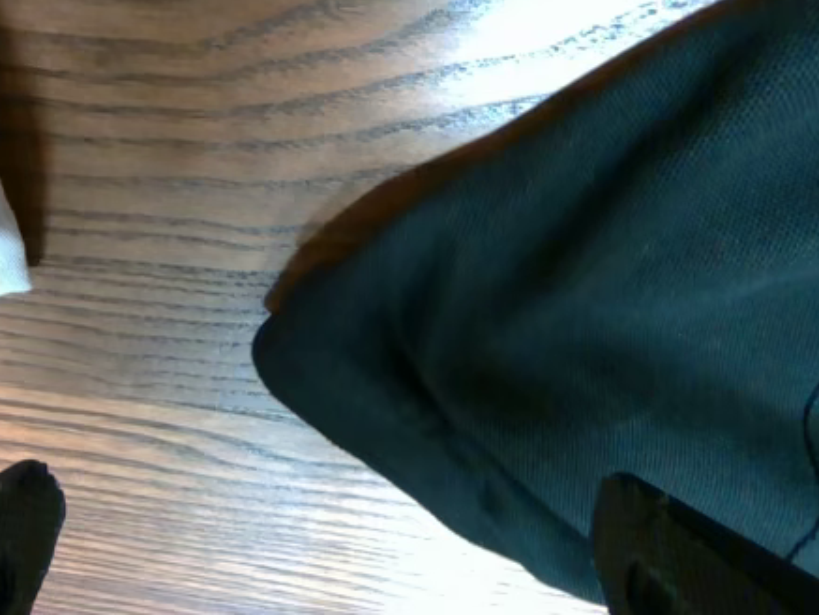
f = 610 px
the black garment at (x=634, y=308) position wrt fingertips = Right by 6.7 centimeters, then up by 0.9 centimeters, then forward by 4.5 centimeters
